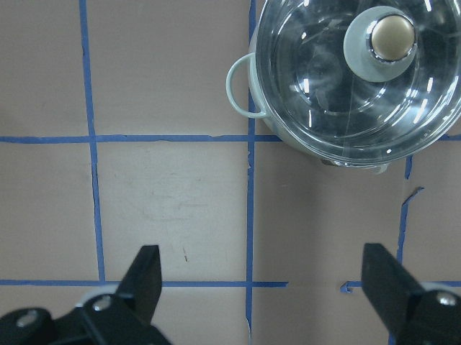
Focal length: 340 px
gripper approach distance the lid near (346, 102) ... 30.5 centimetres
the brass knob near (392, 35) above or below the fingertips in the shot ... above
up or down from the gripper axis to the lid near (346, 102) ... up
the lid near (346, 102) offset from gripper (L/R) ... right 12.6 centimetres
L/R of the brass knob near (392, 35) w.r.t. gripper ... right
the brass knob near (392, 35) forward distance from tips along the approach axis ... 16.6 centimetres
